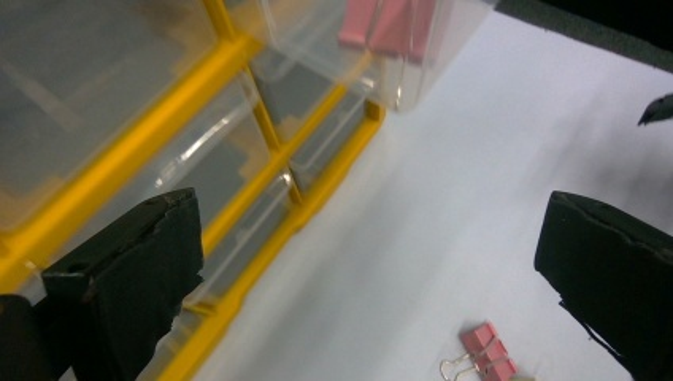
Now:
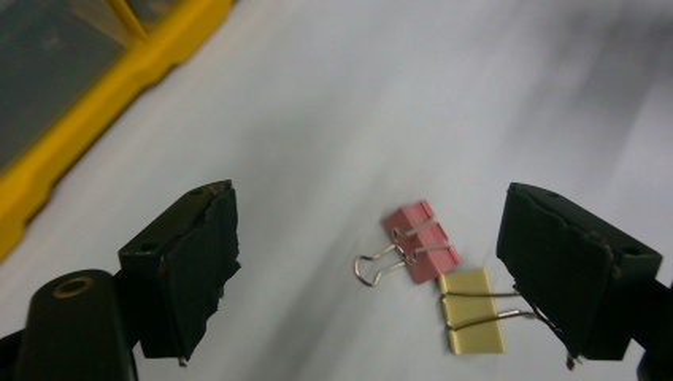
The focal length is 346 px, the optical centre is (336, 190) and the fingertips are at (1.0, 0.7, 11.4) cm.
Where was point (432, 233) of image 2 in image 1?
[496, 348]
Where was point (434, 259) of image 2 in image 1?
[499, 372]
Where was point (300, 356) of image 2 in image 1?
out of view
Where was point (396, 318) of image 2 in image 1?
out of view
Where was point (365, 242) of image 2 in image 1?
[448, 349]
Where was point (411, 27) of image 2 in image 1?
[478, 182]
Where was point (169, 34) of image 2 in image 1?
[315, 198]
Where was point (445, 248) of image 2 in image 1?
[505, 360]
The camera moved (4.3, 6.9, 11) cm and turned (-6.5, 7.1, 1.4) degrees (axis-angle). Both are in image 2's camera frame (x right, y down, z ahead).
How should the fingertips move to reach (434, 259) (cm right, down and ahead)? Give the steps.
Same point in image 1: (499, 372)
Lens distortion: small
Without the rotation = (499, 372) rotated by (6.5, -7.1, -1.4) degrees = (446, 314)
Disparity in y = 314 - 259 = 55 px
Pixels from centre = 314 - 190 = 124 px
Depth = (focal length * move down - pixels from centre * move ahead) / disparity = (346 * 6.9 - 124 * 11) / 55 = (2387.4 - 1364) / 55 = 1023.4 / 55 = 18.6 cm
Right of the camera = (x - centre x) * depth / focal length = (434 - 336) * 18.6 / 346 = 5.3 cm
Down from the camera = (y - centre y) * depth / focal length = (259 - 190) * 18.6 / 346 = 3.7 cm
From the fingertips = (right, down, depth) - fingertips = (5.3, 3.7, 18.6) - (1.0, 0.7, 11.4) = (4.3, 3.0, 7.2) cm
Is that point where the fingertips would close? no
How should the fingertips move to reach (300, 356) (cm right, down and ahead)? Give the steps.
Same point in image 1: out of view, so can't triangulate
Depth by eye: about 18.1 cm
Right of the camera = (x - centre x) * depth / focal length = (300 - 336) * 18.1 / 346 = -1.9 cm
Down from the camera = (y - centre y) * depth / focal length = (356 - 190) * 18.1 / 346 = 8.7 cm
From the fingertips = (right, down, depth) - fingertips = (-1.9, 8.7, 18.1) - (1.0, 0.7, 11.4) = (-2.9, 8.0, 6.7) cm
Is that point where the fingertips would close? no
